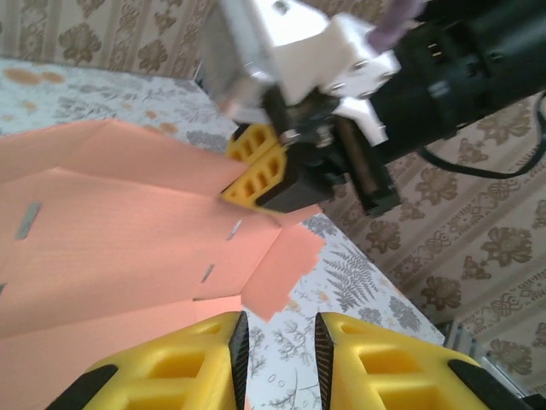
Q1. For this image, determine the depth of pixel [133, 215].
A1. Roughly 19.0 centimeters

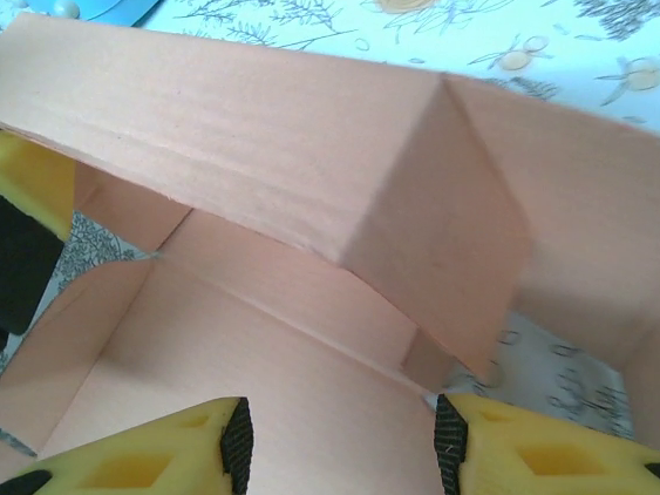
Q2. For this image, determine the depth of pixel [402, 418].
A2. Roughly 15.4 centimeters

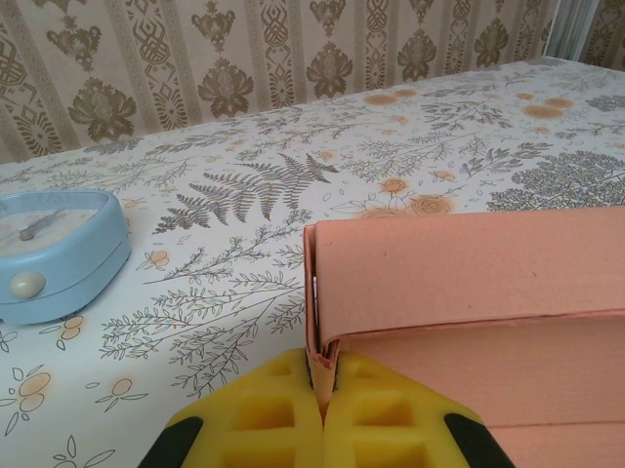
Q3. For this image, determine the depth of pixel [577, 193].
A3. Roughly 28.4 centimeters

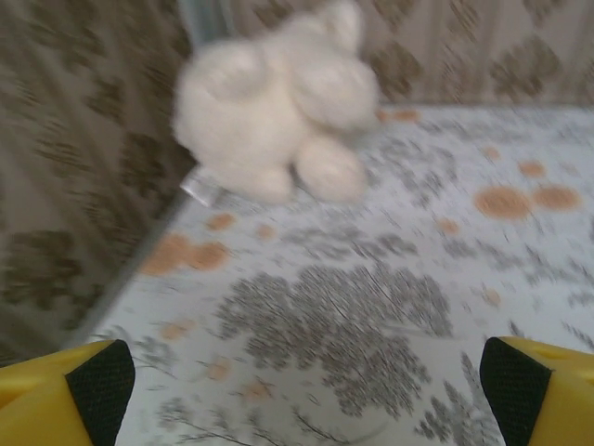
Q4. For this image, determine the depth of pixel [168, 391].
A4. Roughly 22.0 centimeters

